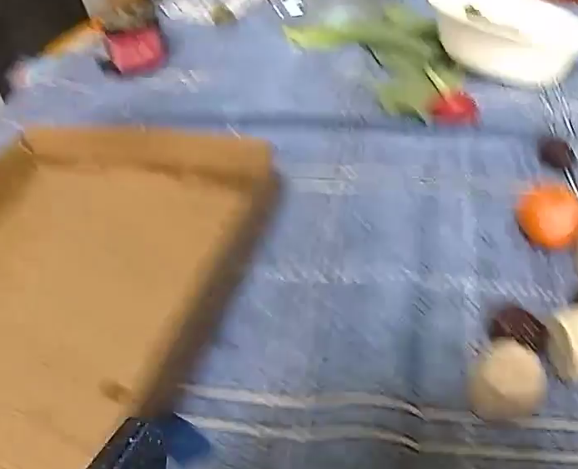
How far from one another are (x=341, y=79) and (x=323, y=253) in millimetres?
195

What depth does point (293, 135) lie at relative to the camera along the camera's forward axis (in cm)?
34.3

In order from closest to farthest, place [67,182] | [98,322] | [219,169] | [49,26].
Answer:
1. [98,322]
2. [219,169]
3. [67,182]
4. [49,26]

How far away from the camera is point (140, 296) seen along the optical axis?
25.1 centimetres

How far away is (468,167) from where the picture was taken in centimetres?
29.9

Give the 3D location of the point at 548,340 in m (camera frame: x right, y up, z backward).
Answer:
(0.107, -0.044, -0.191)

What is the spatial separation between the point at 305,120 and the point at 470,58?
14.7cm

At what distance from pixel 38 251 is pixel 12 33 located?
3.565 feet

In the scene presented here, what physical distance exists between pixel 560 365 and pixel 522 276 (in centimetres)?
6.0

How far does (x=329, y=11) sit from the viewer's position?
1.496 feet

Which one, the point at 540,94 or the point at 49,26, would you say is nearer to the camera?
the point at 540,94

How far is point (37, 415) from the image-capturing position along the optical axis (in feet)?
0.666

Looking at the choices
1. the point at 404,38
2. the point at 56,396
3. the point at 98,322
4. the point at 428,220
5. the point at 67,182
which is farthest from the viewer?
the point at 404,38

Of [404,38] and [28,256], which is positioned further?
[404,38]

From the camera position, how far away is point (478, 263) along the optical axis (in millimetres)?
241

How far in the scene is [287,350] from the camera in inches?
8.61

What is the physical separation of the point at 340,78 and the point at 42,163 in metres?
0.240

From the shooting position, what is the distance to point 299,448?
0.603ft

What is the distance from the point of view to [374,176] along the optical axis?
11.84 inches

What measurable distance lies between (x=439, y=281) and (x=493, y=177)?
0.096 m

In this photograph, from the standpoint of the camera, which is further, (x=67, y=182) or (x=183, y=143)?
(x=67, y=182)

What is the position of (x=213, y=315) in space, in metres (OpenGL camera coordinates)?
(-0.035, -0.036, -0.231)

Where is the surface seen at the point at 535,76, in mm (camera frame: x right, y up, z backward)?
(190, 131, -361)
